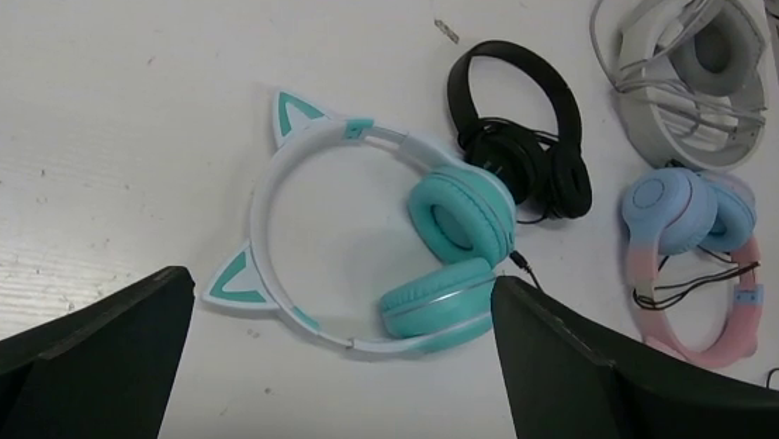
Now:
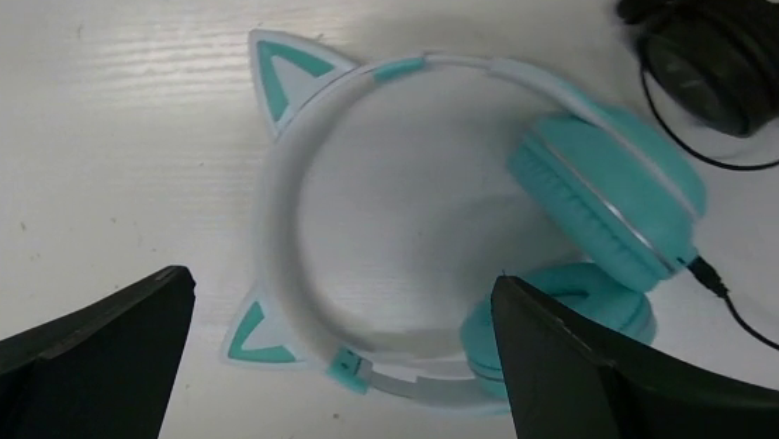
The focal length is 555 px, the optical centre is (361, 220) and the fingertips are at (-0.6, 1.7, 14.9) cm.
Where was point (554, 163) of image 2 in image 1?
[456, 182]
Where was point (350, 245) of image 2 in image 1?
[301, 242]
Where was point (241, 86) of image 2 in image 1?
[250, 123]
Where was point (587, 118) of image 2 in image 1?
[464, 169]
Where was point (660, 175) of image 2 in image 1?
[503, 195]
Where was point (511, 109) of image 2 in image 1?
[402, 179]
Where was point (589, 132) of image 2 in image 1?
[465, 172]
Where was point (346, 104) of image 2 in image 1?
[317, 148]
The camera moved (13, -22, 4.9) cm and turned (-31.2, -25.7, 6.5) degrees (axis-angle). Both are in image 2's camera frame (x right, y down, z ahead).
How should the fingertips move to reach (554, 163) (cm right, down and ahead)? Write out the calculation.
Match in image 1: (456, 182)
Lens distortion: small
With the camera's turn undone = (456, 182) rotated by (31.2, 25.7, -6.5) degrees = (803, -272)
Disparity in y = -272 - 163 = -435 px
Pixels from centre = -272 - 220 = -492 px
Depth = (focal length · move down - pixels from centre · move ahead) / disparity = (555 · (-22) - (-492) · 4.9) / (-435) = (-12210 - (-2410.8)) / (-435) = -9799.2 / (-435) = 22.5 cm
Right of the camera = (x - centre x) · depth / focal length = (554 - 361) · 22.5 / 555 = 7.8 cm
Down from the camera = (y - centre y) · depth / focal length = (163 - 220) · 22.5 / 555 = -2.3 cm
Offset = (right, down, depth) - fingertips = (7.8, -2.3, 22.5) - (-0.6, 1.7, 14.9) = (8.4, -4.0, 7.6) cm
Between the fingers? no
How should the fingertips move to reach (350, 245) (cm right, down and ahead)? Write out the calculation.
Match in image 1: (301, 242)
Lens distortion: small
With the camera's turn undone = (301, 242) rotated by (31.2, 25.7, -6.5) degrees = (558, -109)
Disparity in y = -109 - 245 = -354 px
Pixels from centre = -109 - 220 = -329 px
Depth = (focal length · move down - pixels from centre · move ahead) / disparity = (555 · (-22) - (-329) · 4.9) / (-354) = (-12210 - (-1612.1)) / (-354) = -10597.9 / (-354) = 29.9 cm
Right of the camera = (x - centre x) · depth / focal length = (350 - 361) · 29.9 / 555 = -0.6 cm
Down from the camera = (y - centre y) · depth / focal length = (245 - 220) · 29.9 / 555 = 1.3 cm
Offset = (right, down, depth) - fingertips = (-0.6, 1.3, 29.9) - (-0.6, 1.7, 14.9) = (0.0, -0.4, 15.0) cm
Between the fingers? no
